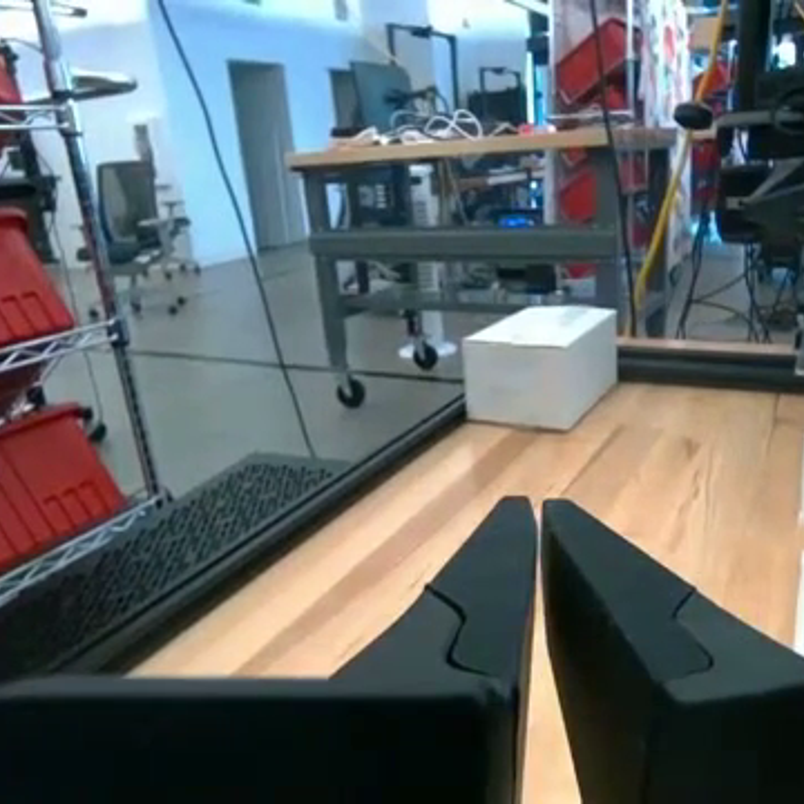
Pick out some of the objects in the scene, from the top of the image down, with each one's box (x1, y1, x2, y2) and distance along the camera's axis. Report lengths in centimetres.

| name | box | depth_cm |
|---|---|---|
| computer monitor | [351, 60, 413, 130] | 395.0 |
| black office chair | [96, 161, 190, 315] | 499.7 |
| white cardboard box | [462, 306, 616, 431] | 64.2 |

